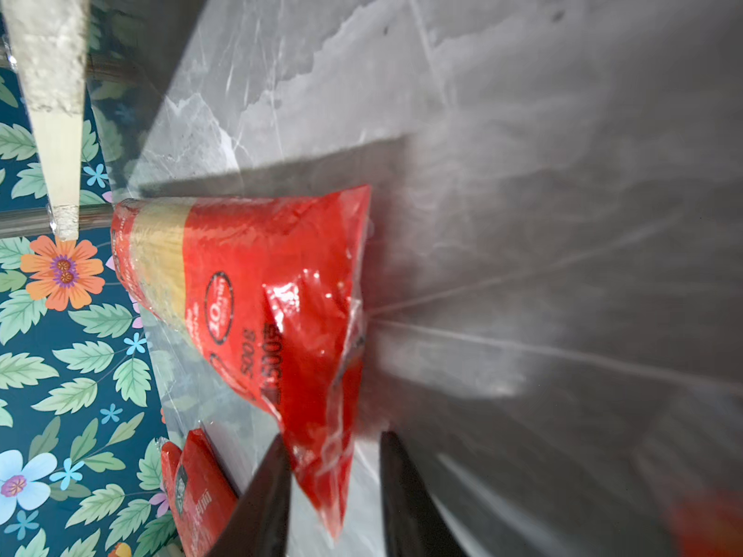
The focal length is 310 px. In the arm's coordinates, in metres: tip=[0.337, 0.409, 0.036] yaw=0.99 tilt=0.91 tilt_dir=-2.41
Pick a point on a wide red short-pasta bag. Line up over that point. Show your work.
Wide red short-pasta bag: at (244, 269)
Spot straight below the gripper: (331, 447)
Gap right in the image: about -0.021 m
Gap up in the image: about 0.050 m
Image right, in the arm's axes = (cos(yaw), sin(yaw)) = (cos(0.99), sin(0.99)) = (0.549, 0.836)
Image up, in the arm's axes = (-sin(yaw), cos(yaw)) = (-0.836, 0.549)
Move = gap right * image right + gap up * image up = -0.021 * (0.549, 0.836) + 0.050 * (-0.836, 0.549) = (-0.053, 0.010) m
Target = tip + move = (0.337, 0.409) + (-0.053, 0.010) = (0.284, 0.419) m
Distance to move = sqrt((-0.053)^2 + 0.010^2) = 0.054 m
Lined up to begin with (within 0.02 m)? 0.054 >= 0.02, so no
